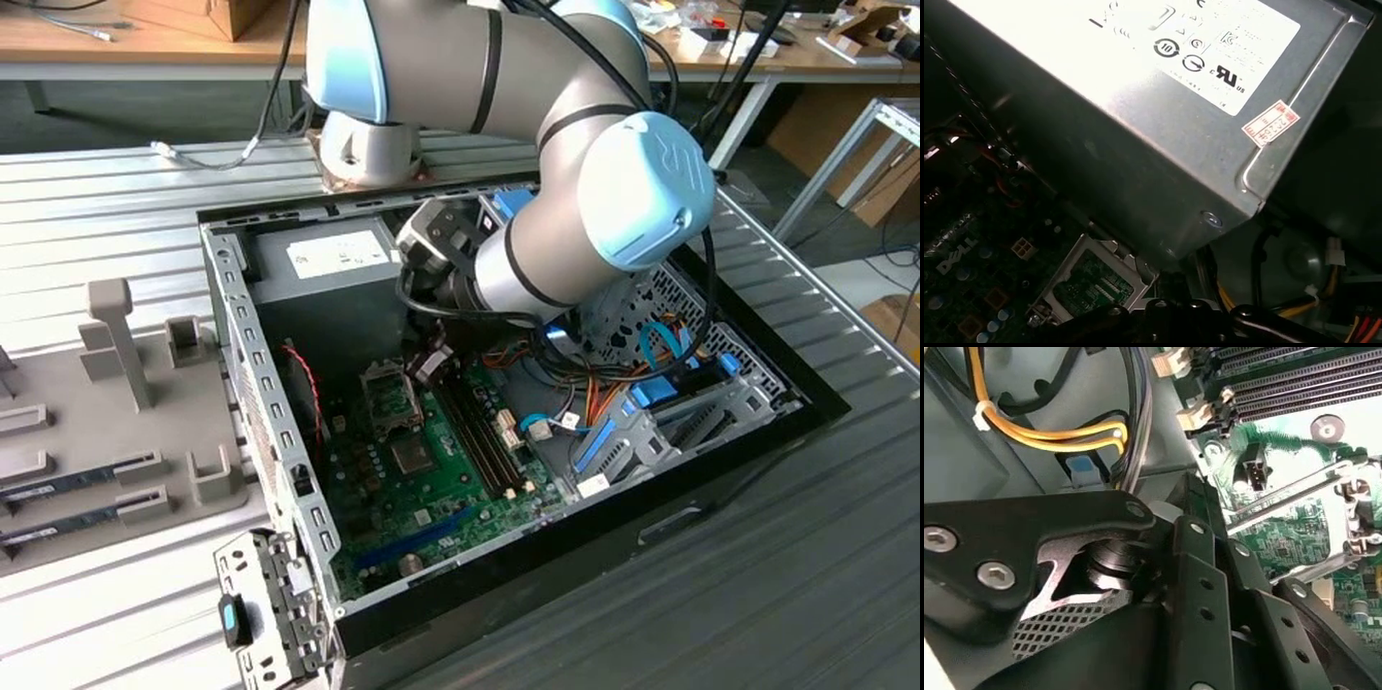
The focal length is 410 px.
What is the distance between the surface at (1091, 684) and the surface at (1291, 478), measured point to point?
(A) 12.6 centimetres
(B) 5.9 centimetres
(A) 12.6 centimetres
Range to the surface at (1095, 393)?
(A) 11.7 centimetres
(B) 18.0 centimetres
(B) 18.0 centimetres
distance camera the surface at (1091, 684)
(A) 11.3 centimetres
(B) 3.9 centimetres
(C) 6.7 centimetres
(C) 6.7 centimetres
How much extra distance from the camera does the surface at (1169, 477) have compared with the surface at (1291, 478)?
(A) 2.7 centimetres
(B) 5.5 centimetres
(A) 2.7 centimetres
